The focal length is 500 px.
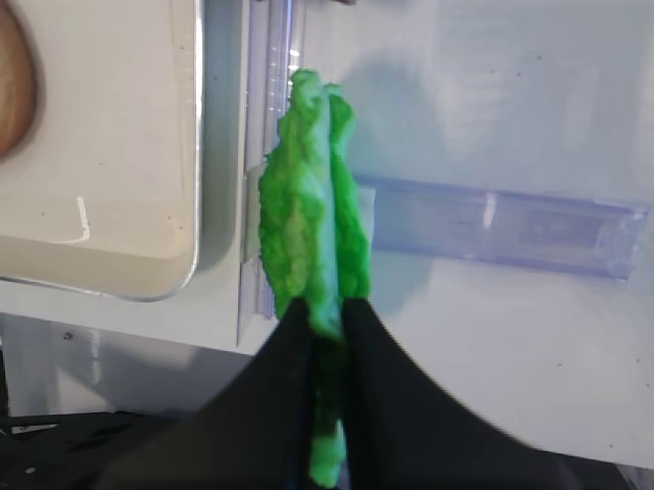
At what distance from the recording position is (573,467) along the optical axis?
0.263 m

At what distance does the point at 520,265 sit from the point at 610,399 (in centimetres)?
8.2

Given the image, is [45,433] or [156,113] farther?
[45,433]

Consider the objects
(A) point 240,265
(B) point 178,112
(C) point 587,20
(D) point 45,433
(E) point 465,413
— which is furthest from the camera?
(D) point 45,433

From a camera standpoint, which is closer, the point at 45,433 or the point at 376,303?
the point at 376,303

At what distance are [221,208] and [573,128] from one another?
6.11 inches

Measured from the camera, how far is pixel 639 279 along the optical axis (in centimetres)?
21.8

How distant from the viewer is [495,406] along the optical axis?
0.249 meters

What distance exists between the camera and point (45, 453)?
0.432 m

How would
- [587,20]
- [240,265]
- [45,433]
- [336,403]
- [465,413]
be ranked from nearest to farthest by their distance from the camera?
[465,413]
[336,403]
[587,20]
[240,265]
[45,433]

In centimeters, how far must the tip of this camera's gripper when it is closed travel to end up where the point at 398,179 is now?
11.1

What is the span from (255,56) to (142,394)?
1.552 ft

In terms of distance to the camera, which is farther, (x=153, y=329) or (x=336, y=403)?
(x=153, y=329)

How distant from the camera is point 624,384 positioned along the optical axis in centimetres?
23.5

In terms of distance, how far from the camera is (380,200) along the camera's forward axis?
8.73 inches

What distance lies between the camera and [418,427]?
0.216 feet

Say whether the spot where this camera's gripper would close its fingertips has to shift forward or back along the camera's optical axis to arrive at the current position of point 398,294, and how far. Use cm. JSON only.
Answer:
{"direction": "forward", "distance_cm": 11.3}

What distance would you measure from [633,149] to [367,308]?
0.501 feet

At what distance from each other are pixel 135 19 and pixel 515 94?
0.522 feet

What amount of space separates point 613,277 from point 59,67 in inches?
10.20

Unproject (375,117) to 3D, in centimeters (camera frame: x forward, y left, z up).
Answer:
(21.1, -1.9, 4.7)

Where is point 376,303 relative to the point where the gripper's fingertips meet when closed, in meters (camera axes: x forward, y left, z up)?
(0.116, -0.023, -0.010)

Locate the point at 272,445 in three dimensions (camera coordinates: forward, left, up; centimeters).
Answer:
(6.0, 0.7, -2.6)

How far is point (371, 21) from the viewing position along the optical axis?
19.9cm

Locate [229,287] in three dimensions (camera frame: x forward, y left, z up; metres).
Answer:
(0.247, 0.050, -0.029)

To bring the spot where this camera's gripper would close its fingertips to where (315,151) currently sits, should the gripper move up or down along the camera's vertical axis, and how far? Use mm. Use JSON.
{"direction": "up", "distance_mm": 42}

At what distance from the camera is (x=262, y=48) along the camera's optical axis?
0.683 feet
